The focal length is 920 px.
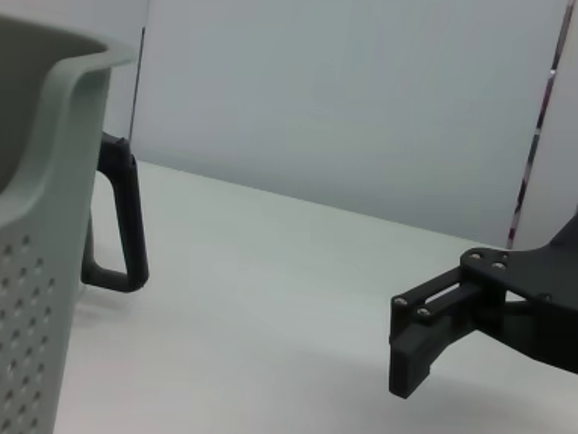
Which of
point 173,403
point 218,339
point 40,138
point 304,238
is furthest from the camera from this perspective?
point 304,238

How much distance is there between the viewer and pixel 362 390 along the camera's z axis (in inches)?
20.52

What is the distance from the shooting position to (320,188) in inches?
36.08

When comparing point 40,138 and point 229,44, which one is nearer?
point 40,138

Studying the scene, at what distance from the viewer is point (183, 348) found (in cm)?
53.4

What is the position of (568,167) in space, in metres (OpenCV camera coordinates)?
(0.261, -0.047, 0.869)

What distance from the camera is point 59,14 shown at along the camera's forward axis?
767 mm

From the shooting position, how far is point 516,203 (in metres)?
0.885

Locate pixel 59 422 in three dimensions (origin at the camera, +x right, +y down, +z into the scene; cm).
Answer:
(-10.9, 9.7, 44.2)

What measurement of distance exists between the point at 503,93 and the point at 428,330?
52.1 cm

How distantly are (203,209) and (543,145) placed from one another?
327mm

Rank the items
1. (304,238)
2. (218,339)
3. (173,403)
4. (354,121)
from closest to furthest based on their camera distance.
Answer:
1. (173,403)
2. (218,339)
3. (304,238)
4. (354,121)

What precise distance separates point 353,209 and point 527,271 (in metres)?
0.521

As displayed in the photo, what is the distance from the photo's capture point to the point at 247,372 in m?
0.518

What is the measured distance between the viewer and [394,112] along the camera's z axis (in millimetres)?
882

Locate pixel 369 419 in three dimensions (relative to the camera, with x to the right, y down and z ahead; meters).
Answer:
(0.043, 0.107, 0.493)

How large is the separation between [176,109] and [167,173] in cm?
7.5

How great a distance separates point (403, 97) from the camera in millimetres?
876

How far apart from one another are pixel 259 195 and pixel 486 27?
260 millimetres

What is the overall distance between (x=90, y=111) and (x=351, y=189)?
2.089 feet

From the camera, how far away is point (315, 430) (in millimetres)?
474

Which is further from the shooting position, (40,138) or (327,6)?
(327,6)
